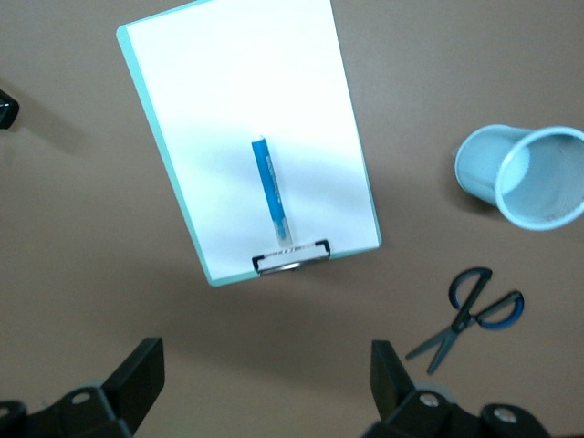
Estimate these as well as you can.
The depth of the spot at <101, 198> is 16.6 inches.
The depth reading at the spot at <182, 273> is 17.6 inches.
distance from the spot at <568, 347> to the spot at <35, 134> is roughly 27.9 inches
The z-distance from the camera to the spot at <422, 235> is 16.6 inches.
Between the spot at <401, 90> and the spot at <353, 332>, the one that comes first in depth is the spot at <401, 90>.
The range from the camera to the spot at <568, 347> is 17.9 inches.
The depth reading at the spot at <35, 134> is 15.9 inches.
